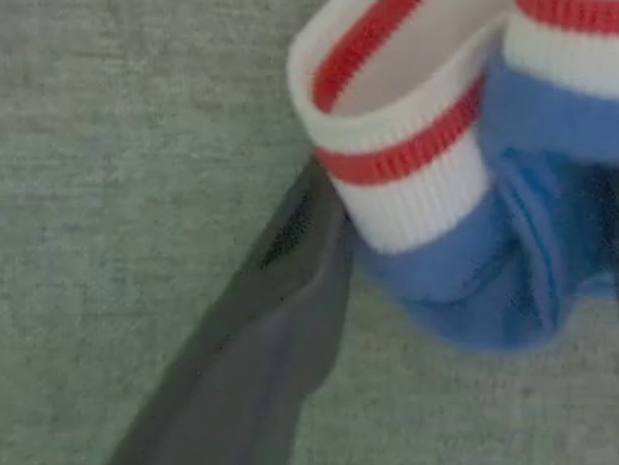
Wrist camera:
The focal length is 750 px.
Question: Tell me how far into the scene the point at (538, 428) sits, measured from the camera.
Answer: 10.4 cm

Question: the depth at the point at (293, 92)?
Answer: 8.5 cm

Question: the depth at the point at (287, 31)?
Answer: 8.9 cm

